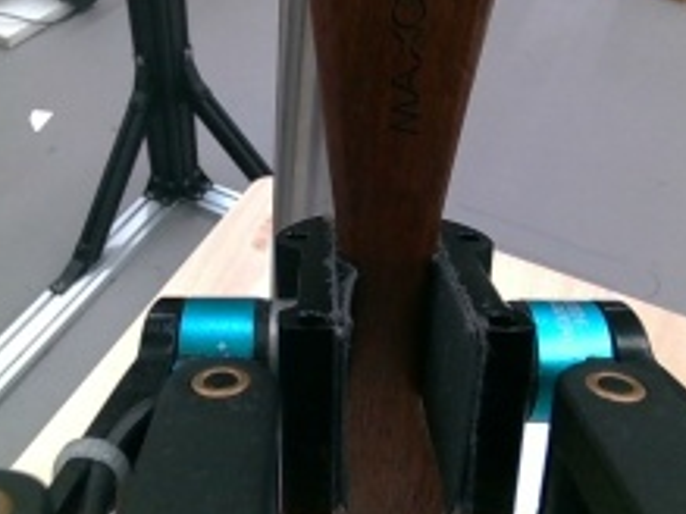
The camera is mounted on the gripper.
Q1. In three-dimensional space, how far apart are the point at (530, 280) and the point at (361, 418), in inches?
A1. The distance is about 19.0 in.

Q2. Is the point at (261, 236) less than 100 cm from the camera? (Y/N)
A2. Y

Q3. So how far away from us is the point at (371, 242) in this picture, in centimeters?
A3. The camera is 9.6 cm from the point at (371, 242).

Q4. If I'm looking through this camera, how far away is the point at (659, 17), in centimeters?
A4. The depth is 236.7 cm.

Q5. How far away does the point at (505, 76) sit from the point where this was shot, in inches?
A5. The depth is 79.0 in.

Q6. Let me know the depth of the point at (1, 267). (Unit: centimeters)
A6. Roughly 130.8 cm.

